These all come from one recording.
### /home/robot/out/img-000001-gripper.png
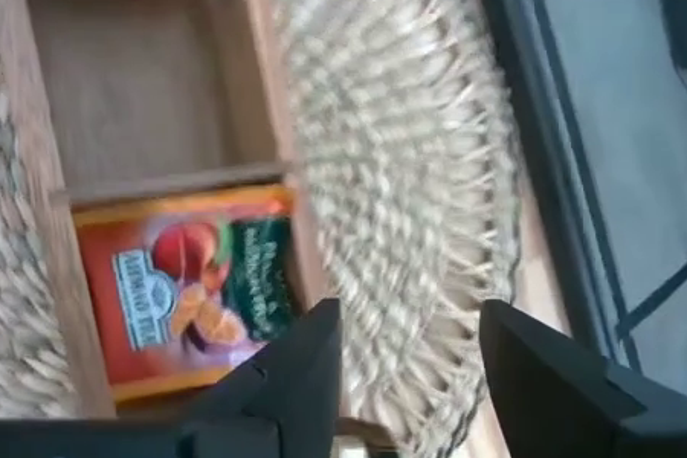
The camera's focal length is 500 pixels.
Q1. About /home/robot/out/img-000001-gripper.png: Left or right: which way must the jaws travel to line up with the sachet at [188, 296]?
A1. Left.

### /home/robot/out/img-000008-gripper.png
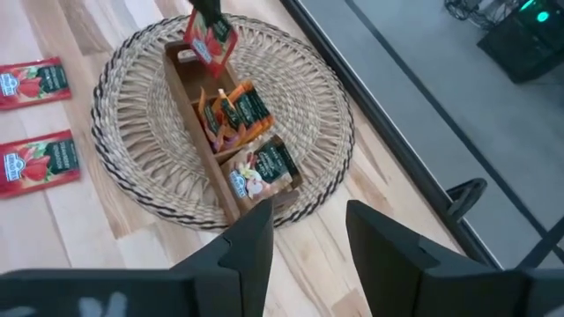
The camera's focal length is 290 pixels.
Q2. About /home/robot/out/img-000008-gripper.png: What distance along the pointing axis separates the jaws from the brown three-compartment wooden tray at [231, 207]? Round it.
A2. 17 cm.

